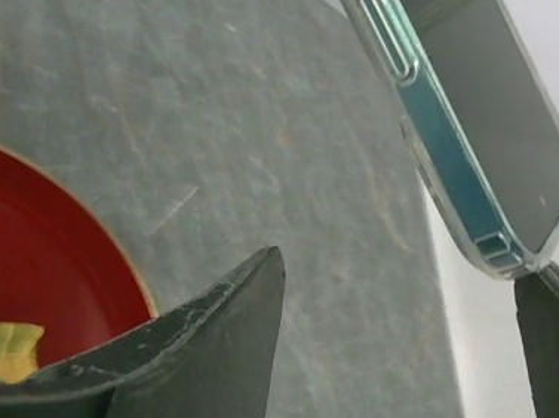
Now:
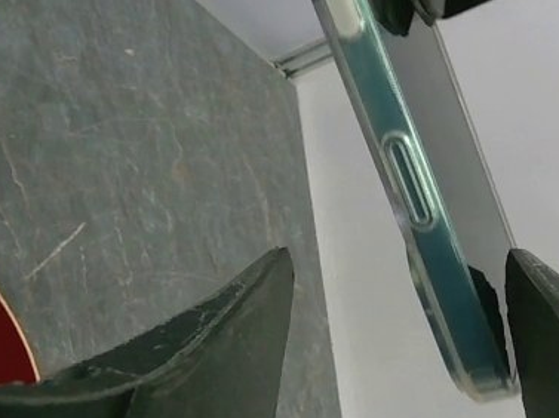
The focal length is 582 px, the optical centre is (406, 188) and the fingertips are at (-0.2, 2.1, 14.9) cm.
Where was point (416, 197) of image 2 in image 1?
[394, 49]
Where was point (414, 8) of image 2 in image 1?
out of view
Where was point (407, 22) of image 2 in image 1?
out of view
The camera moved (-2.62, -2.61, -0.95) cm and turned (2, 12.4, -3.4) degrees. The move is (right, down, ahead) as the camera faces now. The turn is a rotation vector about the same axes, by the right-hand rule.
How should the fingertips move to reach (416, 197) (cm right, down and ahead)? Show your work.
In image 1: (394, 49)
Lens distortion: small
Without the rotation = (394, 49) rotated by (-2, -12.4, 3.4) degrees = (274, 63)
Parallax in x = 274 − 416 = -142 px
Pixels from centre = 274 − 406 = -132 px
Depth = (focal length × move right − pixels from centre × move ahead) ÷ parallax = (582 × (-2.62) − (-132) × (-0.95)) ÷ (-142) = (-1524.84 − 125.4) ÷ (-142) = -1650.24 ÷ (-142) = 11.6 cm
Right of the camera = (x − centre x) × depth ÷ focal length = (416 − 406) × 11.6 ÷ 582 = 0.2 cm
Down from the camera = (y − centre y) × depth ÷ focal length = (197 − 188) × 11.6 ÷ 582 = 0.2 cm
Offset = (right, down, depth) − fingertips = (0.2, 0.2, 11.6) − (-0.2, 2.1, 14.9) = (0.4, -1.9, -3.3) cm
Would closing now pinch that exact spot? no
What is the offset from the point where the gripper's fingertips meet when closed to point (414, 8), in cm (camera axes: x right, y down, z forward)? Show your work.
In image 1: out of view, so can't triangulate
Depth ≈ 15.7 cm
Right of the camera = (x − centre x) × depth ÷ focal length = (414 − 406) × 15.7 ÷ 582 = 0.2 cm
Down from the camera = (y − centre y) × depth ÷ focal length = (8 − 188) × 15.7 ÷ 582 = -4.9 cm
Offset = (right, down, depth) − fingertips = (0.2, -4.9, 15.7) − (-0.2, 2.1, 14.9) = (0.4, -7.0, 0.8) cm
Would closing now pinch that exact spot? no
